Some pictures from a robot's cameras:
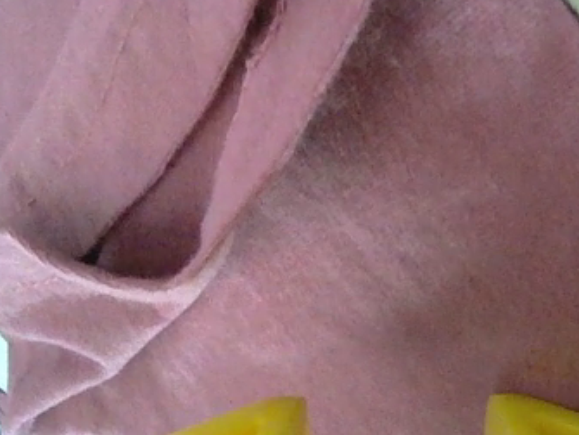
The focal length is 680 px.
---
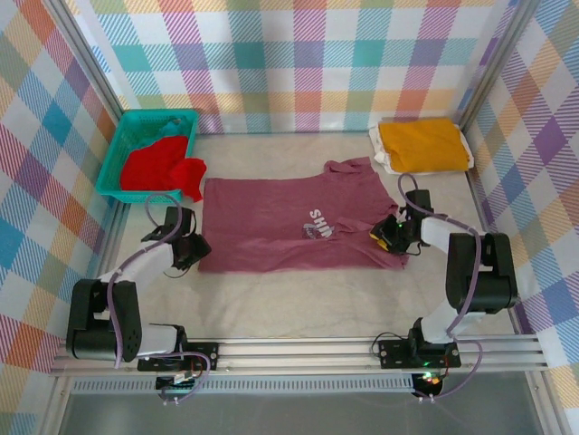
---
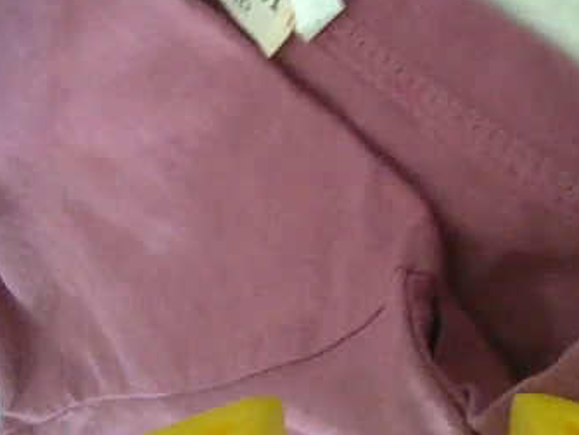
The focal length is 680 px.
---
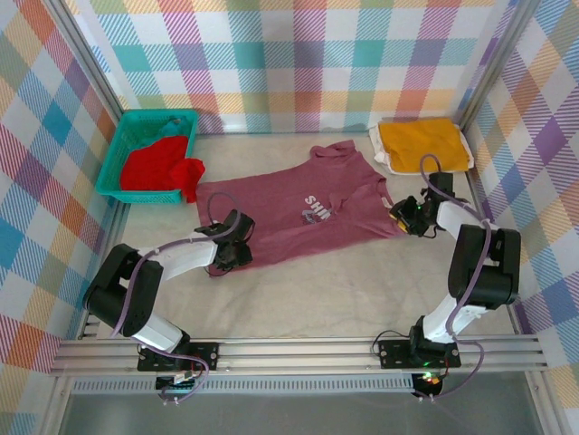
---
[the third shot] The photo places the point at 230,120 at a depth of 143 mm.
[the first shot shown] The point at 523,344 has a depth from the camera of 80 mm.
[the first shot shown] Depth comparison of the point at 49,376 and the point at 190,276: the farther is the point at 49,376.
